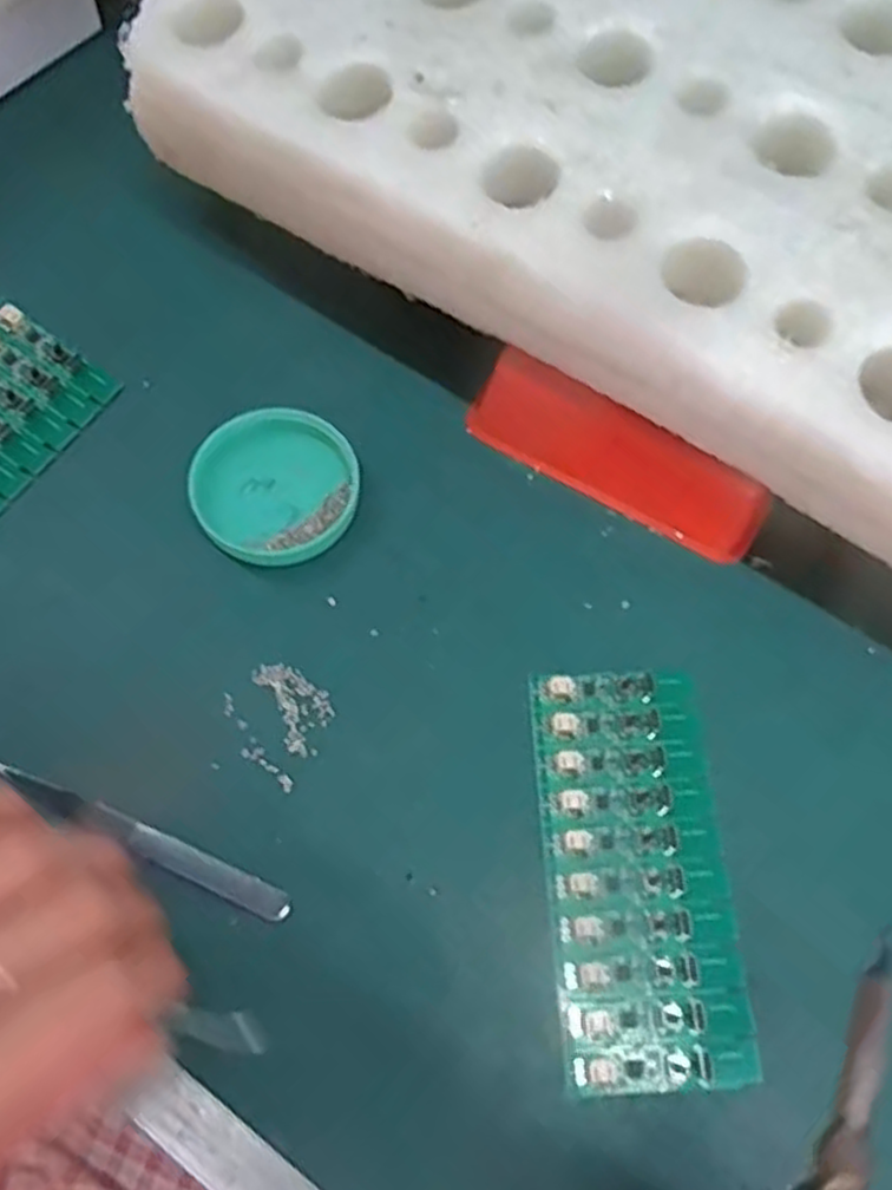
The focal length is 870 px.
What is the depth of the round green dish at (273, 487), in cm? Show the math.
Opposite edges: (186, 487), (360, 487)
Actual span ≈ 7.0 cm
Span in the image = 360 - 186 = 174 px
Distance = focal length * actual span / span in the image = 870 * 7.0 / 174 = 35.0 cm
